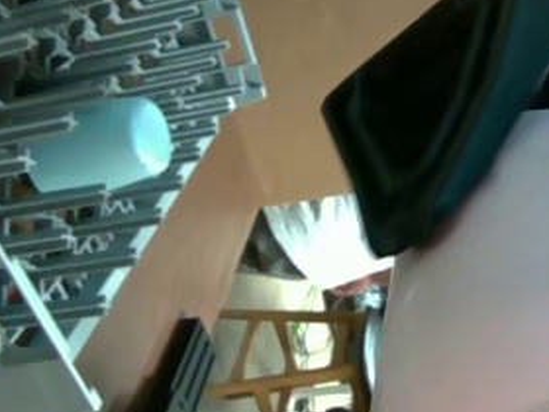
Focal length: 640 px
Find which of the spot at (426, 55) and the spot at (263, 379) lies farther from the camera.
the spot at (263, 379)
How far from the spot at (48, 99) is the spot at (200, 179)?
36.3 centimeters
What distance separates the spot at (48, 99) from the camera?
46.8 centimeters
Does the camera see the spot at (57, 407) from a shorter distance than the spot at (187, 191)? Yes or no?
yes
